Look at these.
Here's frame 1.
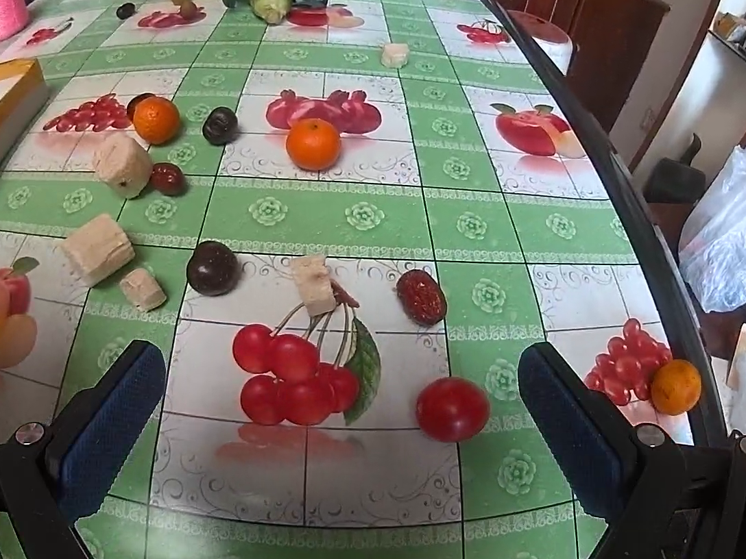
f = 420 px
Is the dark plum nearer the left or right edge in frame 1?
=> left
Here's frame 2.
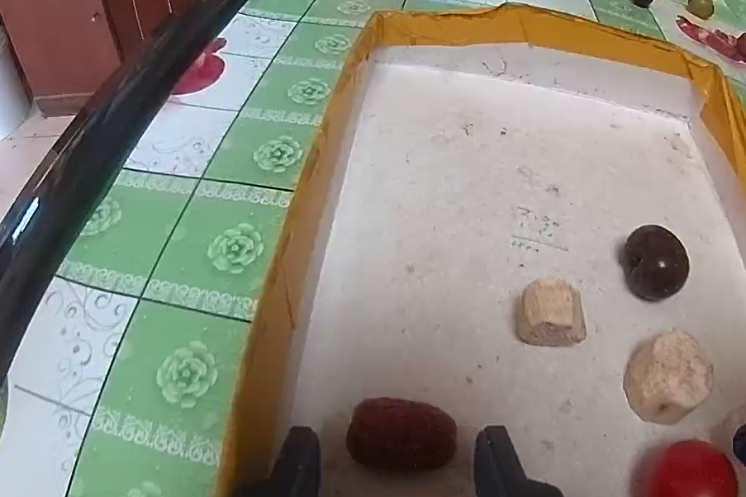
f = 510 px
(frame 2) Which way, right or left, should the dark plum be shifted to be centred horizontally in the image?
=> left
